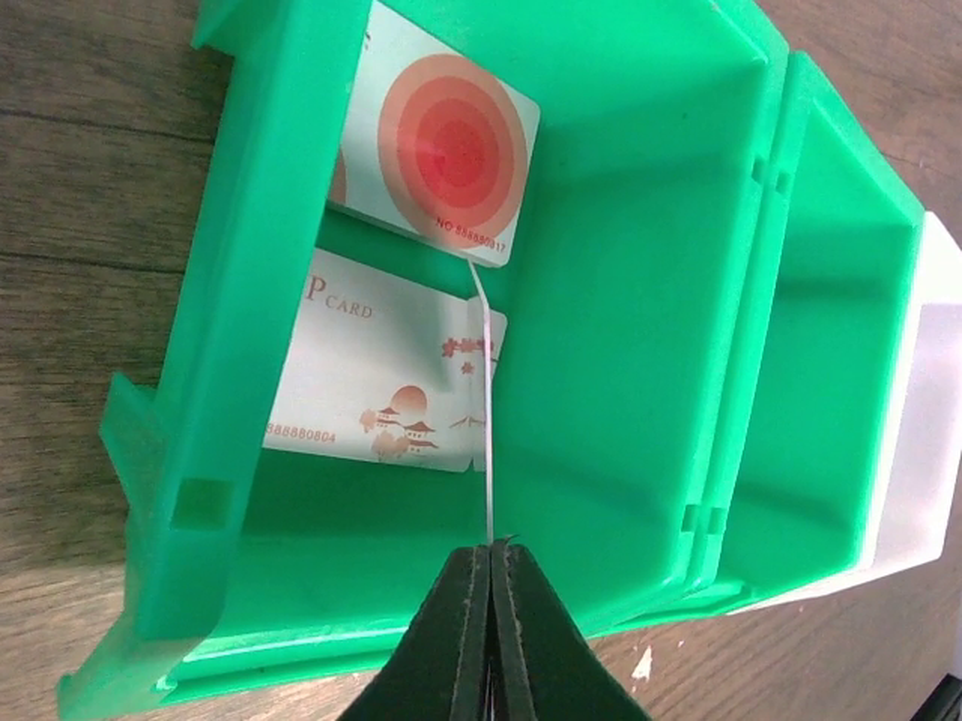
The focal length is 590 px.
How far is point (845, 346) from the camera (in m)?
0.231
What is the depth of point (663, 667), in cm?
29.6
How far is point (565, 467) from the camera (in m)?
0.170
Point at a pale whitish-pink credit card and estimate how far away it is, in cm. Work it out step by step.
Position in the image: (382, 379)
Edges: (372, 460), (397, 277)
Size in pixels = sqrt((397 - 372)^2 + (460 - 277)^2) = 185 px
Real size: about 5.4 cm
Depth = focal length * real size / size in pixels = 590 * 5.4 / 185 = 17.2 cm
